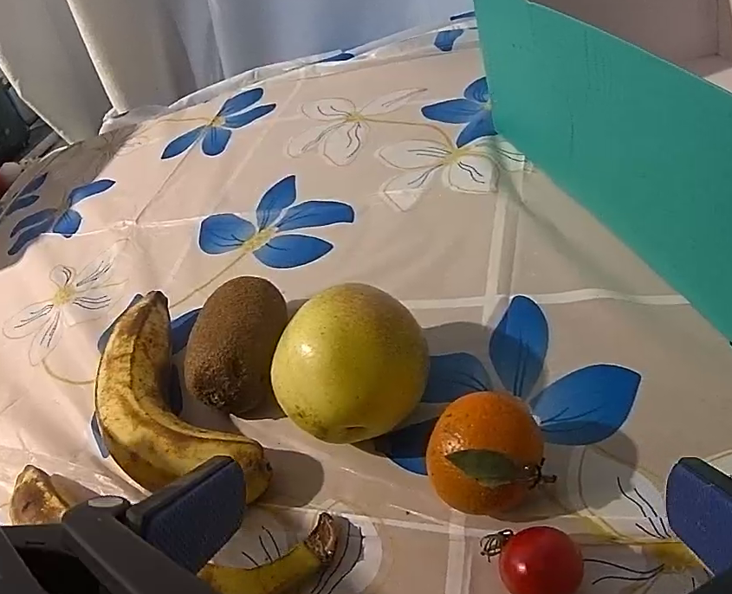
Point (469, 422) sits 204 mm from the camera.
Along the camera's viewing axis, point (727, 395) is 223 mm out.
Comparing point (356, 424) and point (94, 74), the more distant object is point (94, 74).
